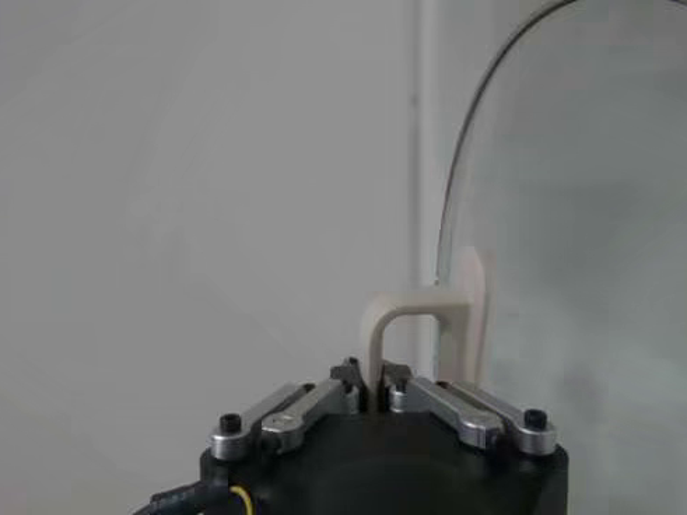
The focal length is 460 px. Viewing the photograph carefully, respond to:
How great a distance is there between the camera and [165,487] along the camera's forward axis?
0.548 metres

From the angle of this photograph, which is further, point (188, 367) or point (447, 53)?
point (188, 367)

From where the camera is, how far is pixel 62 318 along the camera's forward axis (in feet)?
1.577

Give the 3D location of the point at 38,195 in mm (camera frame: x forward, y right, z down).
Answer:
(448, -299, -61)

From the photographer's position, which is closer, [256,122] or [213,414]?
[256,122]

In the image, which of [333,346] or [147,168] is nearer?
[147,168]

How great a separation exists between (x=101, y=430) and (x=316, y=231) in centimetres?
33.5

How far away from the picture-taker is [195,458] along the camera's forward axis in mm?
544

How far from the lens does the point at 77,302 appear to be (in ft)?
1.571

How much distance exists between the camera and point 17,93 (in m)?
0.423

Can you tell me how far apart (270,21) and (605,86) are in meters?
0.332

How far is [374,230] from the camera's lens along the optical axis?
50.8 cm

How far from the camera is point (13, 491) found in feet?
1.708

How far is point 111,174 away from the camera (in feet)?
1.488

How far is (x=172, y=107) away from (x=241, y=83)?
70 mm

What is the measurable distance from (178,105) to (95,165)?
10.0 centimetres

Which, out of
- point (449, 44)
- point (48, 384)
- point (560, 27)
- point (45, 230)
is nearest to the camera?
point (560, 27)

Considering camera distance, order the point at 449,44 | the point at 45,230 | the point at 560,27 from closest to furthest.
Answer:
1. the point at 560,27
2. the point at 449,44
3. the point at 45,230

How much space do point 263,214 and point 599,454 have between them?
1.191 feet

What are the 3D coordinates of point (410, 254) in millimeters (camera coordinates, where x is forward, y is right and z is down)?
(520, 75, -4)

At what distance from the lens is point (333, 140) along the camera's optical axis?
0.478 meters

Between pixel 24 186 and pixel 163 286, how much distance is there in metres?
0.160

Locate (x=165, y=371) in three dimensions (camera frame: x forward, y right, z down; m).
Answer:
(0.513, -0.199, 0.128)
